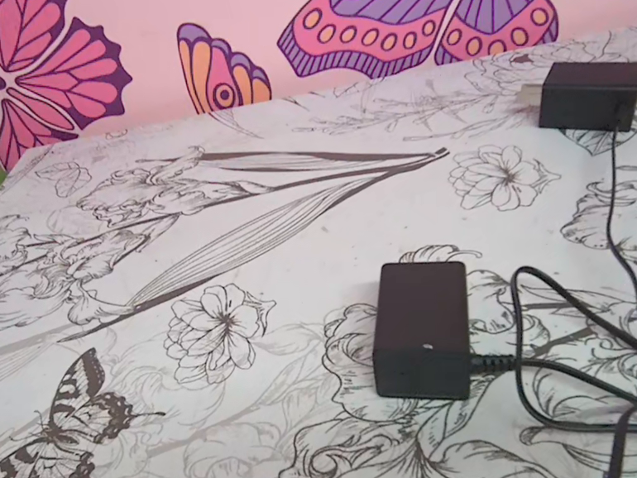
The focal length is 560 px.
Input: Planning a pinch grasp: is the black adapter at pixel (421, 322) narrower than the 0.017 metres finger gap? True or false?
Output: False
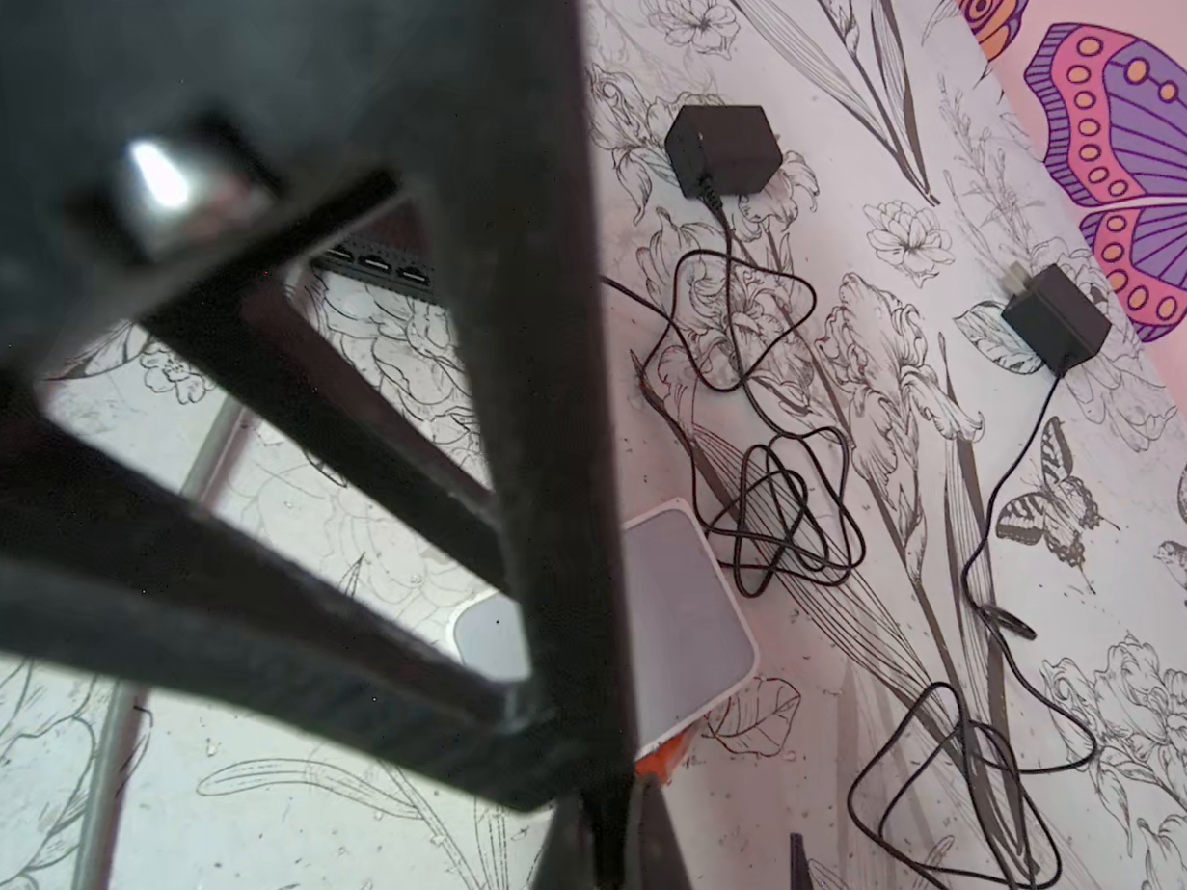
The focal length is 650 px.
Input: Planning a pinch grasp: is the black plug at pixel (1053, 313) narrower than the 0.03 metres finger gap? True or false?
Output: False
